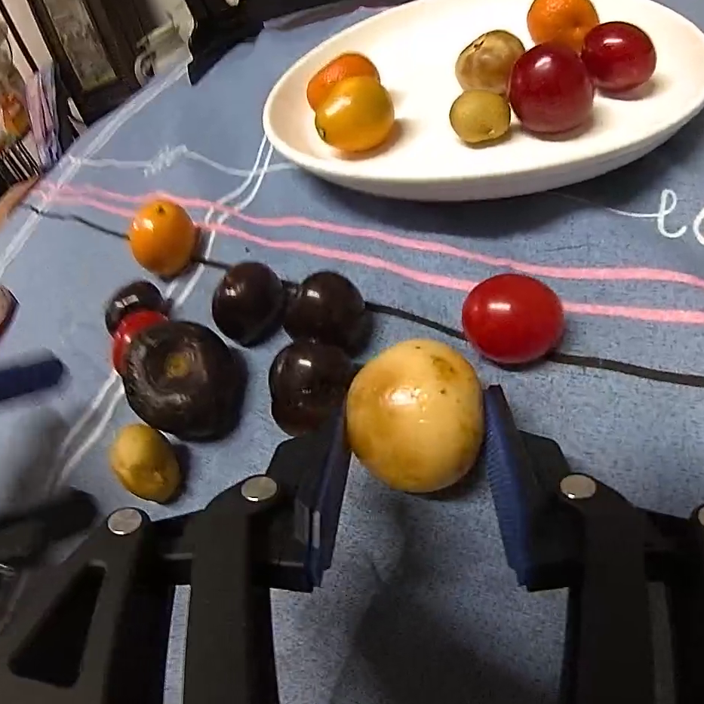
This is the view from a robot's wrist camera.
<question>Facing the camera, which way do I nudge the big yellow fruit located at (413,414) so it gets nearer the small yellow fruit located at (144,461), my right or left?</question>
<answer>right</answer>
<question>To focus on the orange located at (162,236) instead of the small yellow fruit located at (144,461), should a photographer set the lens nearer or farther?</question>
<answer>farther</answer>
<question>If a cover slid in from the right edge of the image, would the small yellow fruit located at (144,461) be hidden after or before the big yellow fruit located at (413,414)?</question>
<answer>after</answer>
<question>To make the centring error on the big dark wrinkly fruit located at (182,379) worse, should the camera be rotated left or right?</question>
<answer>right</answer>
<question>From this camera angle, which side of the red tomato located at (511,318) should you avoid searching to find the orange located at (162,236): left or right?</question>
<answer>right</answer>
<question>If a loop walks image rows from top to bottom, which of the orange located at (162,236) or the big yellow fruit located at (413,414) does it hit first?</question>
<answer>the orange</answer>
